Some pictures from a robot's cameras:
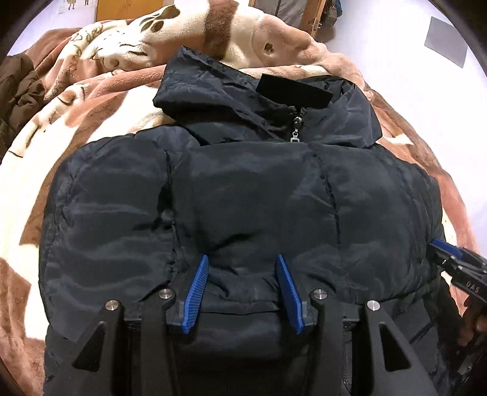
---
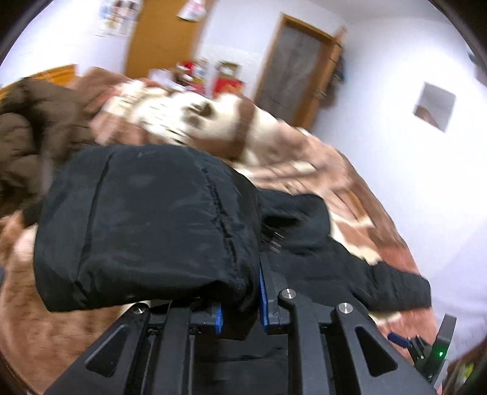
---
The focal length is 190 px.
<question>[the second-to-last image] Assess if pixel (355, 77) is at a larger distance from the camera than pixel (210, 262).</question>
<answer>Yes</answer>
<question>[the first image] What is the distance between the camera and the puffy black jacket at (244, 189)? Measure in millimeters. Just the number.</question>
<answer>112</answer>
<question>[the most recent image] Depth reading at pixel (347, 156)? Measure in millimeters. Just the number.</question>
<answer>1707</answer>
